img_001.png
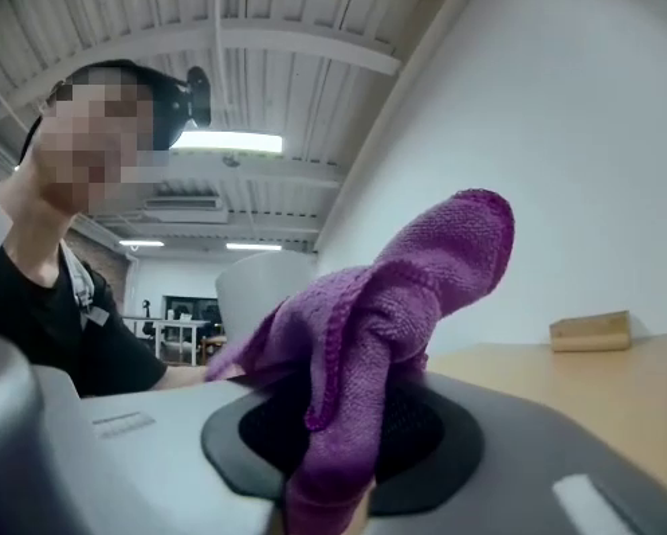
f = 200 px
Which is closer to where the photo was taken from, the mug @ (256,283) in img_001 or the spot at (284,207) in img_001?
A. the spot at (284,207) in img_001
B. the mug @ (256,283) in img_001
B. the mug @ (256,283) in img_001
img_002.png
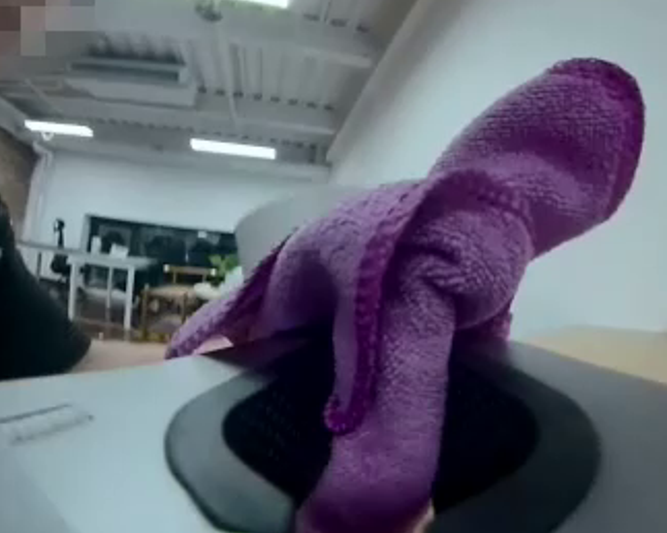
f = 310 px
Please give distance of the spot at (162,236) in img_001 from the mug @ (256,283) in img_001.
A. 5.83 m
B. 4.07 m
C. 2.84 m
A. 5.83 m
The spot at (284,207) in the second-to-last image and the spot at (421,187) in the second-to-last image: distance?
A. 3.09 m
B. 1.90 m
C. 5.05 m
A. 3.09 m
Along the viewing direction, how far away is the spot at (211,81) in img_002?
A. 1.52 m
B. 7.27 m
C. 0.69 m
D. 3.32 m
D. 3.32 m
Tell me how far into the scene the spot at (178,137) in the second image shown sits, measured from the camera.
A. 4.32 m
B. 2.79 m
A. 4.32 m
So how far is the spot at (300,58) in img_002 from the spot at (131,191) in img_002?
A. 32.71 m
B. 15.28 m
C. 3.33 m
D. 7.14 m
C. 3.33 m
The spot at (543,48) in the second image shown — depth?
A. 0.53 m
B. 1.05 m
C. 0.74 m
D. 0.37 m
C. 0.74 m
